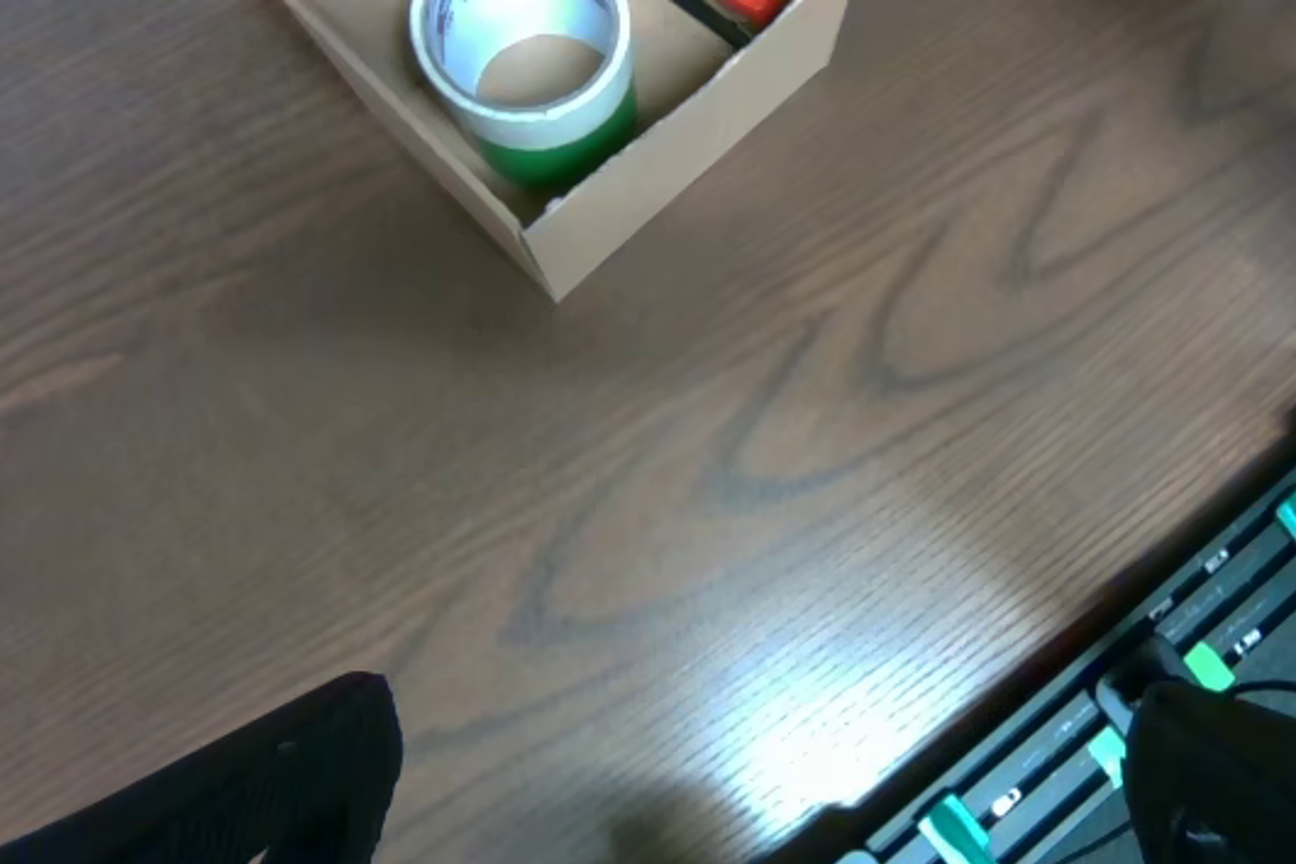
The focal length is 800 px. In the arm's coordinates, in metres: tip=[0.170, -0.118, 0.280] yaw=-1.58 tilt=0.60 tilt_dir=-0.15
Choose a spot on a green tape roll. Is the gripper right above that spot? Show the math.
Green tape roll: pixel (528, 62)
Going straight down, the gripper lands at: (694, 590)
Offset right in the image ≈ -0.091 m
Offset up in the image ≈ 0.263 m
Image right, in the arm's axes = (cos(yaw), sin(yaw)) = (cos(-1.58), sin(-1.58)) = (-0.009, -1.000)
Image up, in the arm's axes = (-sin(yaw), cos(yaw)) = (1.000, -0.009)
Move = offset right · image right + offset up · image up = -0.091 · (-0.009, -1.000) + 0.263 · (1.000, -0.009) = (0.264, 0.089) m
Goal = tip + move = (0.170, -0.118) + (0.264, 0.089) = (0.434, -0.029) m
Length of the move = √(0.264² + 0.089²) = 0.279 m
Lined up (within 0.02 m)? 0.279 ≥ 0.02, so no
